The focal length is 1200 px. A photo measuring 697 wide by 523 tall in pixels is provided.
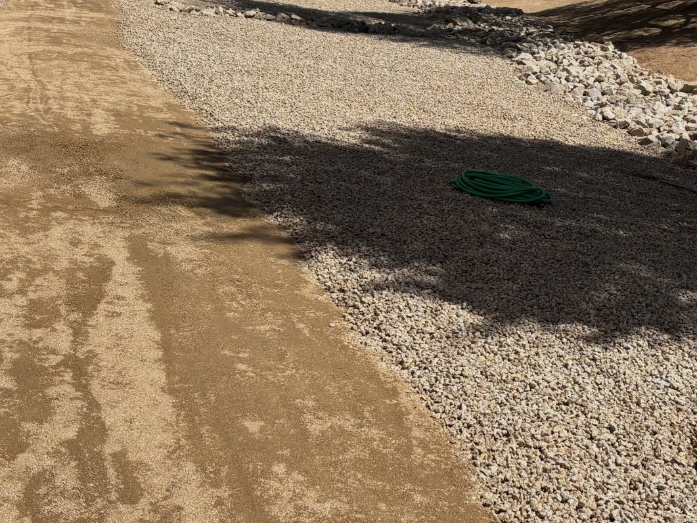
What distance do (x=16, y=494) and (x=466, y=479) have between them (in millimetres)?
1807

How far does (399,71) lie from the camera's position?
1609 cm

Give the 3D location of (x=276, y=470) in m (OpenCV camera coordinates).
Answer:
(-0.29, 0.86, 5.06)

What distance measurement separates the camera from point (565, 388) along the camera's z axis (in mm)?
5991

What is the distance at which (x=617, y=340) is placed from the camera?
22.0 ft

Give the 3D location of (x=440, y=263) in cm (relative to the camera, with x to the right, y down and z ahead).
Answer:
(60, 1, 772)

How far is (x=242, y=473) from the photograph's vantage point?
5.03 m

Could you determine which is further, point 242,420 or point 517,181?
point 517,181

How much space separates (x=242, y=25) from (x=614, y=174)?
861 centimetres

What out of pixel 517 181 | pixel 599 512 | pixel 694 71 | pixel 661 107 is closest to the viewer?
pixel 599 512

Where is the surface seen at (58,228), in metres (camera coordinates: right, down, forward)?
(-1.76, -0.21, 7.56)

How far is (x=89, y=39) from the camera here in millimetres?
14991

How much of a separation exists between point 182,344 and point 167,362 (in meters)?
0.22

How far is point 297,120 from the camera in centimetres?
1153

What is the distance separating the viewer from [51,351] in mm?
5885

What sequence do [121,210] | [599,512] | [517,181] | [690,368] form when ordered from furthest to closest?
[517,181]
[121,210]
[690,368]
[599,512]

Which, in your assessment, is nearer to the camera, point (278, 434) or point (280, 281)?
point (278, 434)

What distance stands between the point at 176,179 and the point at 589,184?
12.6 ft

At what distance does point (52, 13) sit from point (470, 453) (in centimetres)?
1347

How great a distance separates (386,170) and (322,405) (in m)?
4.63

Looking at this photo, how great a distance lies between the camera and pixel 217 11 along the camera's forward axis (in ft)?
67.4

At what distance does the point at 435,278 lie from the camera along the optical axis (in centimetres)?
742

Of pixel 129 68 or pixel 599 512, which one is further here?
pixel 129 68
